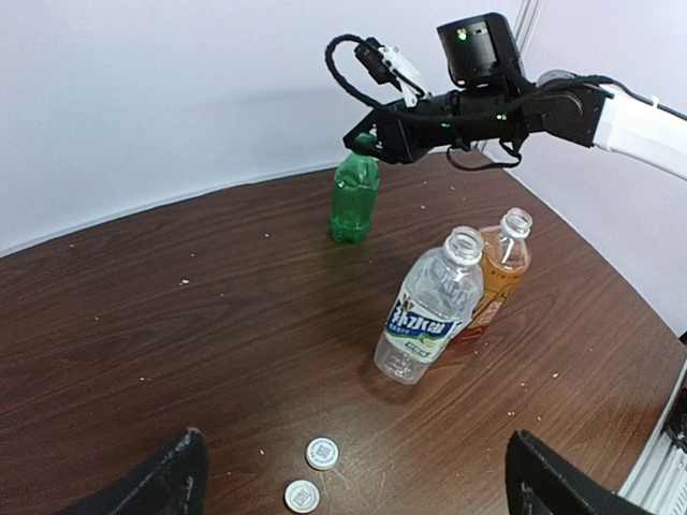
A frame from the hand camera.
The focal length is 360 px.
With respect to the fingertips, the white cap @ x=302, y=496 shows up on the left side of the frame.
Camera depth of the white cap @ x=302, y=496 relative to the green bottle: closer.
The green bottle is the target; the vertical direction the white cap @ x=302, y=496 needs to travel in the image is up.
